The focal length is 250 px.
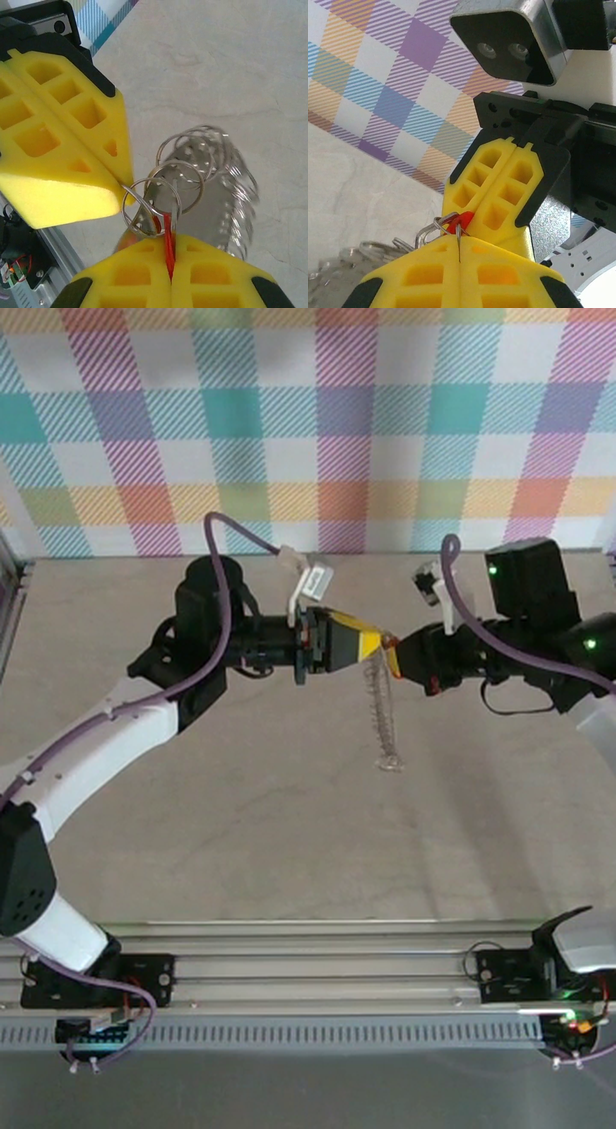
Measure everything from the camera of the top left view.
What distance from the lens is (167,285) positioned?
0.06 metres

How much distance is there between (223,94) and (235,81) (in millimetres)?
34

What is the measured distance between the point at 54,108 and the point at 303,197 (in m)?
0.38

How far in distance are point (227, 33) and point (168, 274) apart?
0.57 meters

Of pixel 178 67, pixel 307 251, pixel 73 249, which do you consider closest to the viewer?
pixel 307 251

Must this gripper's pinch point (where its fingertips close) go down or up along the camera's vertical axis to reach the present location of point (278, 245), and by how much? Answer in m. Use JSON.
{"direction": "down", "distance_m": 0.095}

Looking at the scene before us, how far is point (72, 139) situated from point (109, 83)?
2.8 centimetres

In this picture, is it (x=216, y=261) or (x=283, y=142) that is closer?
(x=216, y=261)

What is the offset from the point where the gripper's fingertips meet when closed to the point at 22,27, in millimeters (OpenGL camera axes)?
(-57, 85, -7)

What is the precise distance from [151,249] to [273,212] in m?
0.34

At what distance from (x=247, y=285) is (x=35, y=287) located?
1.858 ft

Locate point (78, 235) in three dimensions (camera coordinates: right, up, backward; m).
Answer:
(-0.152, -0.164, -0.511)

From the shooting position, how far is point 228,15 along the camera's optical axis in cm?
54.7

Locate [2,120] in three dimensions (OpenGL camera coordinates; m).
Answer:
(-0.047, 0.010, -0.079)

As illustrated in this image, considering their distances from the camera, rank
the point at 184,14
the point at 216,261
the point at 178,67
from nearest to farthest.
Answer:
the point at 216,261 < the point at 178,67 < the point at 184,14

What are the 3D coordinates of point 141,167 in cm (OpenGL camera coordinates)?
(-2.4, -2.6, -50.4)

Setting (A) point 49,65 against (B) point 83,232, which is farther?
(B) point 83,232

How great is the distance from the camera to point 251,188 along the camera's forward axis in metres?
0.39

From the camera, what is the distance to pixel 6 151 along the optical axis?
7.3cm

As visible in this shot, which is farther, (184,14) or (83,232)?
(184,14)

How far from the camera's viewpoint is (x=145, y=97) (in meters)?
0.57

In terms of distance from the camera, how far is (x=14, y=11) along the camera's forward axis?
0.11 meters

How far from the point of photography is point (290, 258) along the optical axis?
0.34 meters

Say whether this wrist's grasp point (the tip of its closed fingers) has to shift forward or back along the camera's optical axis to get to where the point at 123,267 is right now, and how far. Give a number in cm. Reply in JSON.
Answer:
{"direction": "back", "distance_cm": 2.1}

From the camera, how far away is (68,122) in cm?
8.2

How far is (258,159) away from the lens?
404mm

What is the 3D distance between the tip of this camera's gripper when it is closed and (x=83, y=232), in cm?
45.8
